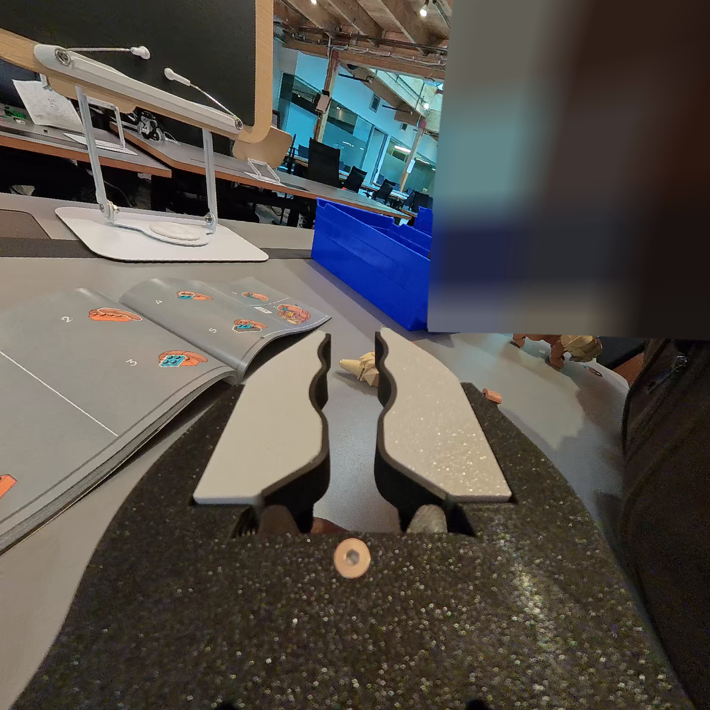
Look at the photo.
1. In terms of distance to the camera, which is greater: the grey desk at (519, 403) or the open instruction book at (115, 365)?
Farther: the grey desk
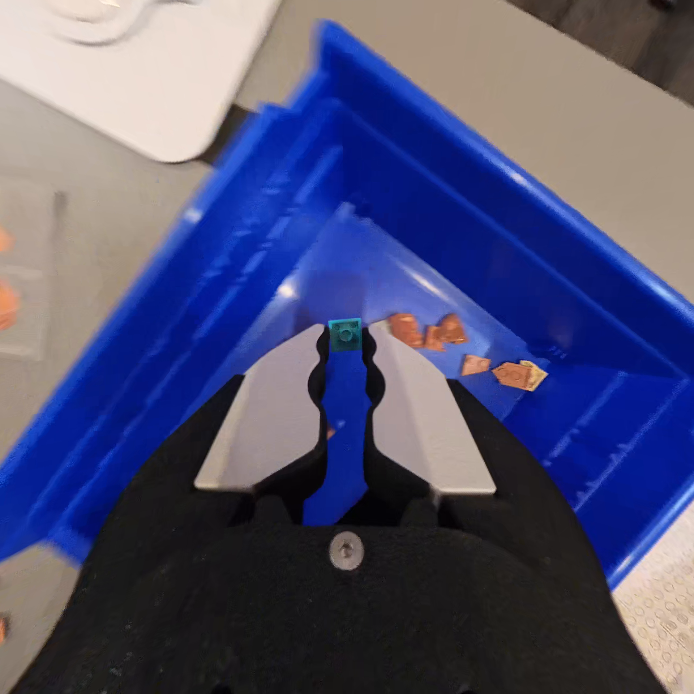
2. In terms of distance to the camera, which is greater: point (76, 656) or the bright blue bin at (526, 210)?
Farther: the bright blue bin at (526, 210)
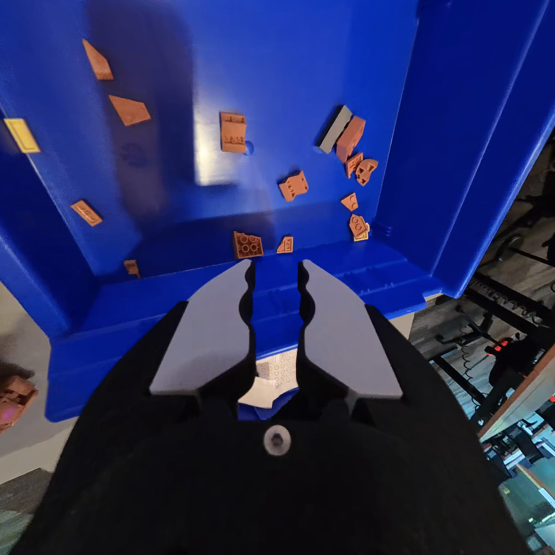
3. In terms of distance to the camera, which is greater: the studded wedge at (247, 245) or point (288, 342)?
Farther: the studded wedge at (247, 245)
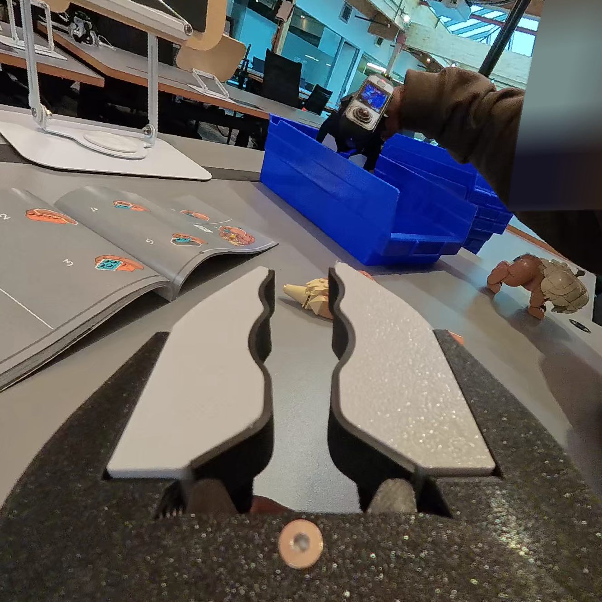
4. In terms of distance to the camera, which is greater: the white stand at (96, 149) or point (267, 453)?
Farther: the white stand at (96, 149)
